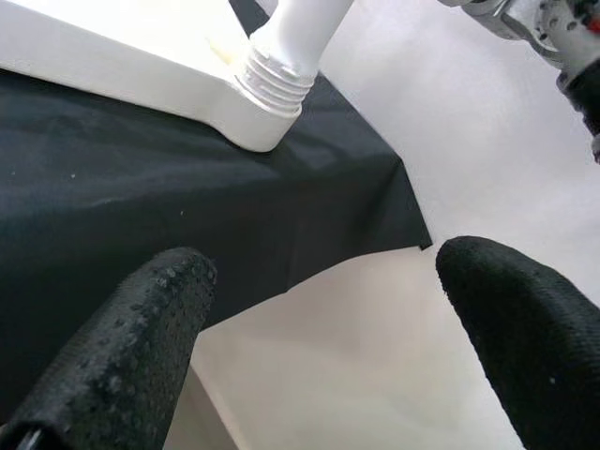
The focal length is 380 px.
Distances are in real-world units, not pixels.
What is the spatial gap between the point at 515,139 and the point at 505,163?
0.026 meters

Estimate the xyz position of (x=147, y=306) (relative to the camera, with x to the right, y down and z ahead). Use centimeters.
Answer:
(-2.8, 1.5, 6.8)

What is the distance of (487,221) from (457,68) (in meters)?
0.168

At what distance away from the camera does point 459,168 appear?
425 mm

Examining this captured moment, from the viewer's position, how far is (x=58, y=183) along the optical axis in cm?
20.5

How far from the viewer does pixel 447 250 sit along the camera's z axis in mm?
98

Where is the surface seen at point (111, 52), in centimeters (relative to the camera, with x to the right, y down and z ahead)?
(-11.6, -10.3, 22.9)

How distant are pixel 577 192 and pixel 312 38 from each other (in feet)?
0.952

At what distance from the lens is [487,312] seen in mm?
82

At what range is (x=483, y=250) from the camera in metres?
0.087

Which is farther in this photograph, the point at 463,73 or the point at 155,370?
the point at 463,73

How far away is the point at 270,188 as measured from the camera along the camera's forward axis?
0.309 metres

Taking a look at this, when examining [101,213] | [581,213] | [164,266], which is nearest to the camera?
[164,266]

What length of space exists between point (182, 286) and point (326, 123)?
1.176 feet

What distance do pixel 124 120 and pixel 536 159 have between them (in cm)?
37.1

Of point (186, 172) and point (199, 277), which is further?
point (186, 172)

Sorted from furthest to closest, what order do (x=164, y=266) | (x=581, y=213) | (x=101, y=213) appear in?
(x=581, y=213), (x=101, y=213), (x=164, y=266)

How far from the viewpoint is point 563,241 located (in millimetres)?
375

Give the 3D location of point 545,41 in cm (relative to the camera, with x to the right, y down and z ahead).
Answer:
(15.0, -11.3, 23.6)

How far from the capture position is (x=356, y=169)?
1.292 ft

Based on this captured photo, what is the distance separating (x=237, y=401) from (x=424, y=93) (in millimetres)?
712

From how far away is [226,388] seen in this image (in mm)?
832

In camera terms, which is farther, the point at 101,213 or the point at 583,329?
the point at 101,213
